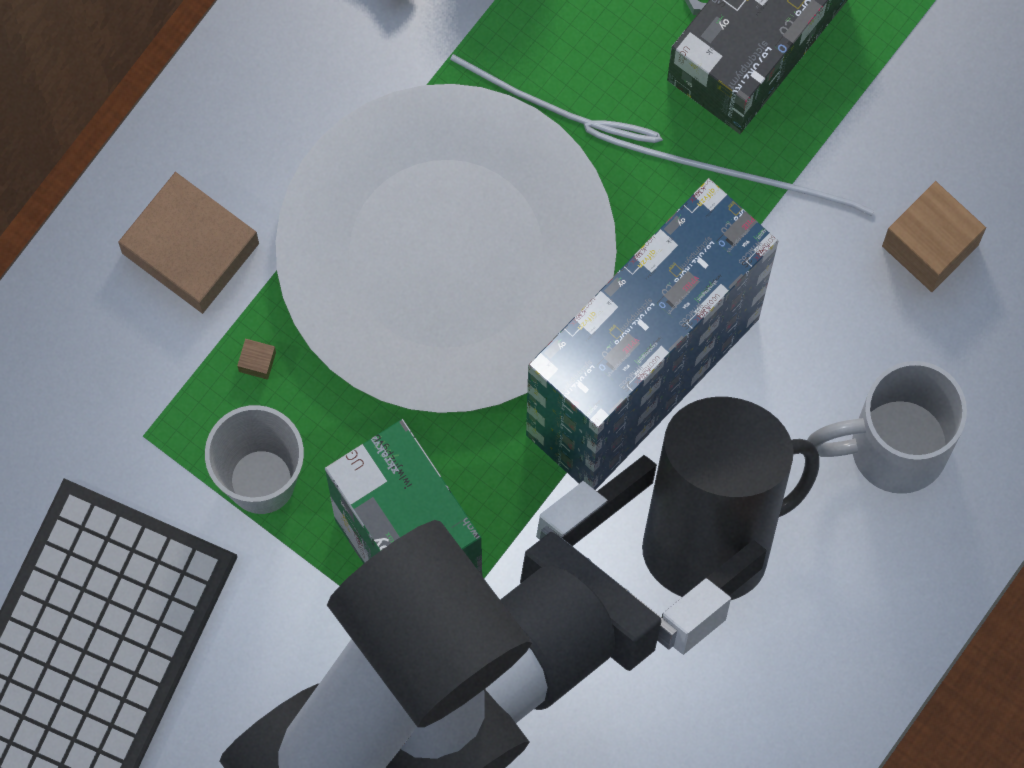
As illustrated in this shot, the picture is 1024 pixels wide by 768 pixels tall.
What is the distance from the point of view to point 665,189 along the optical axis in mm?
2834

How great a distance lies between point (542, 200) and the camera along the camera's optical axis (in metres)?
2.825

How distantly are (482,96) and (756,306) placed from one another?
0.816ft

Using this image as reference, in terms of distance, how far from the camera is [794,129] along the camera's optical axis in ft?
9.334

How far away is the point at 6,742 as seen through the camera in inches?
107.46

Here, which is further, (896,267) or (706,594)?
(896,267)

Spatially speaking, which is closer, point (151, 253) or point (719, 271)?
point (719, 271)

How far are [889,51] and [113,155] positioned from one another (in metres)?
0.549

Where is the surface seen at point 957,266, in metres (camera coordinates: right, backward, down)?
(0.309, -2.820, -0.081)

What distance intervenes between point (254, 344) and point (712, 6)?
39.0cm

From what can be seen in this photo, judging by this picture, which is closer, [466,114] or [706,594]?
[706,594]

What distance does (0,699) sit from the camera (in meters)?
2.736

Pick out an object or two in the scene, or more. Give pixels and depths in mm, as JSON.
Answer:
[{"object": "plate", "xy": [442, 245], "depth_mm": 2820}, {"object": "cup", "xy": [255, 457], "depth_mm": 2785}]

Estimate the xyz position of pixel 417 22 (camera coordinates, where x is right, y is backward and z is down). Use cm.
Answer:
(-6.6, -286.3, -25.4)

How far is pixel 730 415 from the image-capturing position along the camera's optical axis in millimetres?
2672

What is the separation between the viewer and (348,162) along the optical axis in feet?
9.268

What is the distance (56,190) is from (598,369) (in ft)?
3.667

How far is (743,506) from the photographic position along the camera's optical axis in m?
2.637
